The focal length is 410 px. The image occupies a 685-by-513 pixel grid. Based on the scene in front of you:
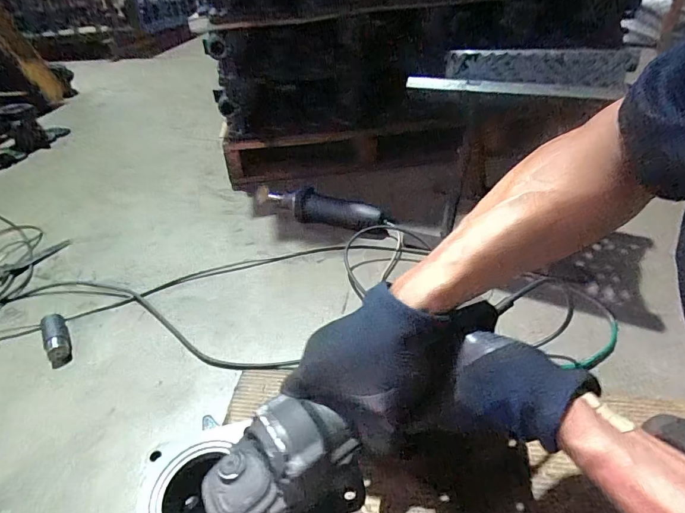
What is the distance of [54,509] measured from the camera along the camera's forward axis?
0.466 metres

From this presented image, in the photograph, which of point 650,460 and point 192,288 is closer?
point 650,460

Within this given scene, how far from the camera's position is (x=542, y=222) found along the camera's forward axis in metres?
0.304

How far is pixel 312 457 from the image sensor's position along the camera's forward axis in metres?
0.270

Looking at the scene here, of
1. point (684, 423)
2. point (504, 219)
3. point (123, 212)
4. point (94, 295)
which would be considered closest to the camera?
point (504, 219)

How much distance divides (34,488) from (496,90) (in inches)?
31.21

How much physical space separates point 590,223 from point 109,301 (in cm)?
75.2

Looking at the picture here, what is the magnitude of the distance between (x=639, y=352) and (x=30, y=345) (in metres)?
0.926

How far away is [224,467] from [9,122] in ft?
5.292

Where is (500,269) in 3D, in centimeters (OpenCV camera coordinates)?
(11.9, 1.0, 31.2)

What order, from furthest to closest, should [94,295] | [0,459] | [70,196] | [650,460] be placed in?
[70,196], [94,295], [0,459], [650,460]

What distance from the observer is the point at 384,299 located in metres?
0.302

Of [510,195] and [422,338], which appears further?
[510,195]

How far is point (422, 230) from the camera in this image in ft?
2.677

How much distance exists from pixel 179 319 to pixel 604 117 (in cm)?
64.0

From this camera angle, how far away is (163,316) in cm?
69.6

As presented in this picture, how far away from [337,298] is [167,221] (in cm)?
47.0

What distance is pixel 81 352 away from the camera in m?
0.653

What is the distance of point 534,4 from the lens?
91.7cm

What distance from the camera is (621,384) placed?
0.550 m

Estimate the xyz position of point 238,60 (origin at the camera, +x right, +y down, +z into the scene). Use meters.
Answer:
(-0.231, -0.433, 0.910)

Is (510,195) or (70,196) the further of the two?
(70,196)

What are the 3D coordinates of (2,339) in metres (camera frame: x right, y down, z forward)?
(-0.568, 0.139, 0.677)
